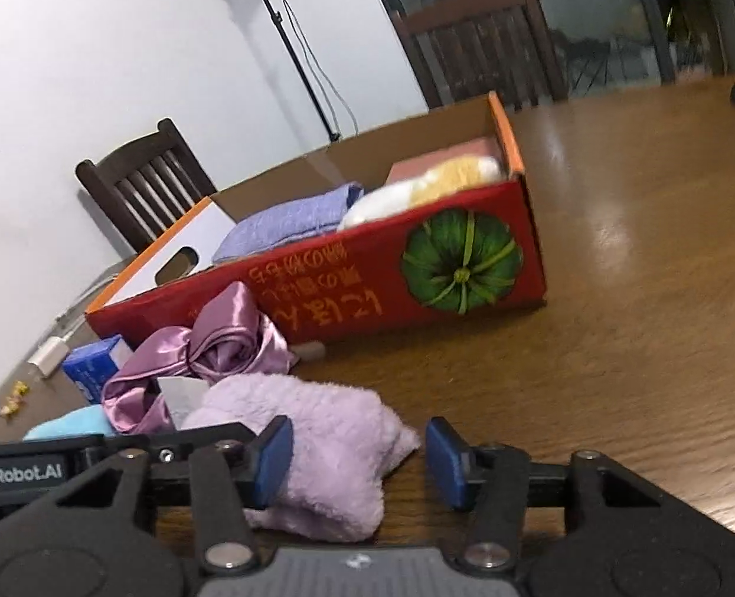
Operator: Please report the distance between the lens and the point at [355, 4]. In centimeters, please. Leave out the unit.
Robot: 152.4
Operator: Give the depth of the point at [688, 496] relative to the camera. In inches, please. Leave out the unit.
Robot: 4.1
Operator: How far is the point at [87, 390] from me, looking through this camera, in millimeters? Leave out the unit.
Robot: 283
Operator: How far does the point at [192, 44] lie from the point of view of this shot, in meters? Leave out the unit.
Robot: 1.275
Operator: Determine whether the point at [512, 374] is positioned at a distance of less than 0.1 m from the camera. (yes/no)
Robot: No
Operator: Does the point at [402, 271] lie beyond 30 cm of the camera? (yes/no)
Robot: No
